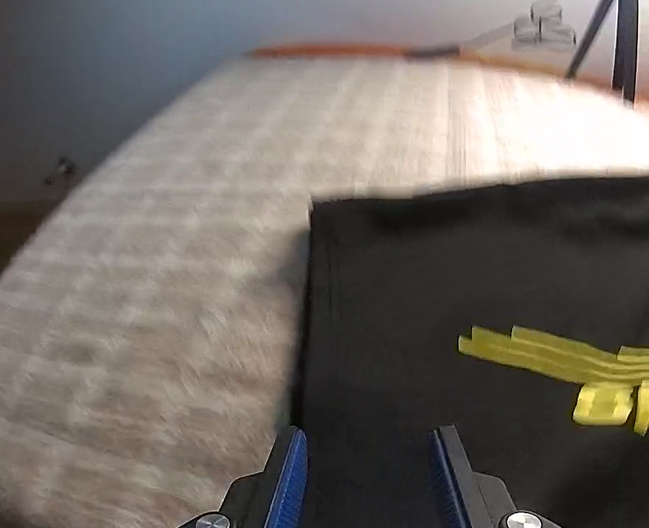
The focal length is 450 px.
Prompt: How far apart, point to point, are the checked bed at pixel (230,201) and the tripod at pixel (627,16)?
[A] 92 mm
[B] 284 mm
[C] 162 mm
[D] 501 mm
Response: D

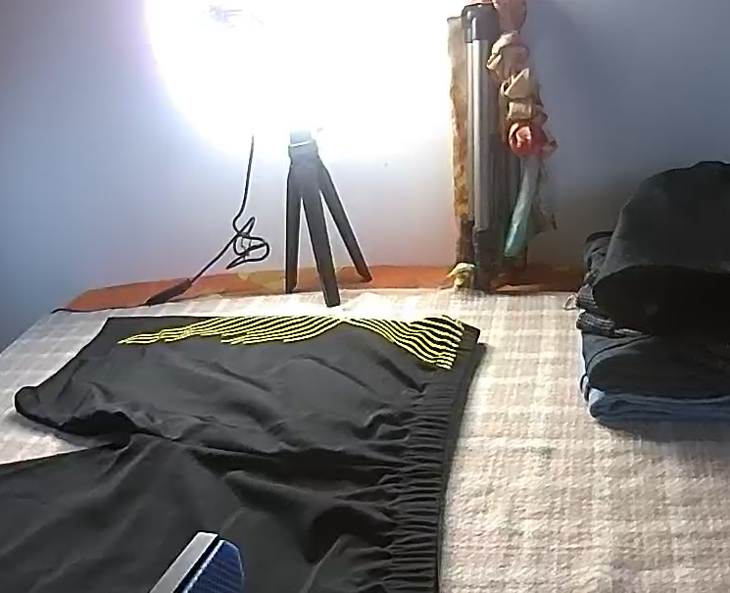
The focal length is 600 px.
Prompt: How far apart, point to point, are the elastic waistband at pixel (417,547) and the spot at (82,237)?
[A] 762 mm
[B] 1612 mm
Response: A

